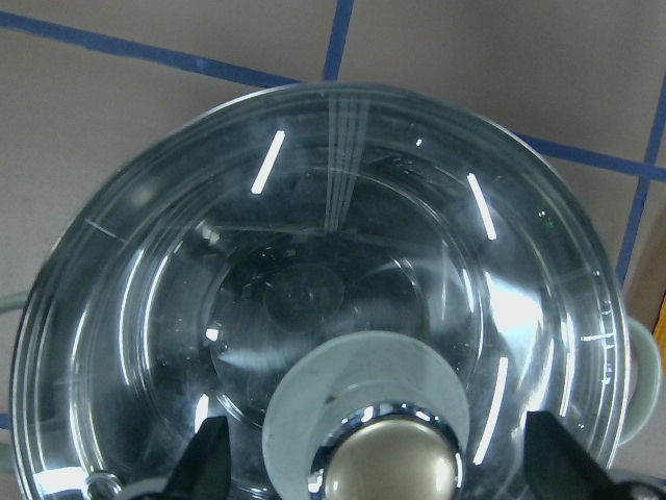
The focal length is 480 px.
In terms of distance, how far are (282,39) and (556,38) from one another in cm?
18.4

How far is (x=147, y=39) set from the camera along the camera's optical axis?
0.286 m

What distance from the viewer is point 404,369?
154 mm

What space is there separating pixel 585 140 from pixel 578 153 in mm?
11

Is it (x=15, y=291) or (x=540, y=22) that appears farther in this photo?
(x=540, y=22)

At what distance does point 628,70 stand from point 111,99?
1.126 ft

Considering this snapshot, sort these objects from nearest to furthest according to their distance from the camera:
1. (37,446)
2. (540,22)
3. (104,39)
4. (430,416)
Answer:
(430,416) < (37,446) < (104,39) < (540,22)

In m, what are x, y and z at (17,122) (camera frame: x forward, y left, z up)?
(0.280, 0.188, 0.074)

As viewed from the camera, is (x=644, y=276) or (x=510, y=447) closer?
(x=510, y=447)

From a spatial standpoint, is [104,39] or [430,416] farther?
[104,39]

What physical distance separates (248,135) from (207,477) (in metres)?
0.120

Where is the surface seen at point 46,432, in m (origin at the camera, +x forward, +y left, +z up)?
(0.175, 0.107, -0.067)

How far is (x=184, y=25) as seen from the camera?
28.8 centimetres

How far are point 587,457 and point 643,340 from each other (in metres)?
0.139

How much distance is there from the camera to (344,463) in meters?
0.131

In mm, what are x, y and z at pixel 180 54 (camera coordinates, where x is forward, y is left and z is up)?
(289, 95, 117)

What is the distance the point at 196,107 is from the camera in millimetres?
295

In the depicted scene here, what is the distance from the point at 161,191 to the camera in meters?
0.183

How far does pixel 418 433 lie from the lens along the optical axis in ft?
0.436

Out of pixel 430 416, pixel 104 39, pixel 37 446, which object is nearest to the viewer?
pixel 430 416

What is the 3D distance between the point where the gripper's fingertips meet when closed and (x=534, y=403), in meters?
0.107

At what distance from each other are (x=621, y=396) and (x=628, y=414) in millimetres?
33

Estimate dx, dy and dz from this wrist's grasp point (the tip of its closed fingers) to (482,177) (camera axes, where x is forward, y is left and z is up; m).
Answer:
(0.045, -0.050, 0.089)

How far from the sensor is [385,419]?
133 mm

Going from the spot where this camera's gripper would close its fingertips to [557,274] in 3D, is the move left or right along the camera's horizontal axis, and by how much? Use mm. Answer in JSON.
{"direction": "right", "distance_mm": 85}

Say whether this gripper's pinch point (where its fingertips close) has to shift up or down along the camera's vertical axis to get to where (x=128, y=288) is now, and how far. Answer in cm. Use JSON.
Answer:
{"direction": "up", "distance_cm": 4.3}

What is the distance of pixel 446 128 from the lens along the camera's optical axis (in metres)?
0.194
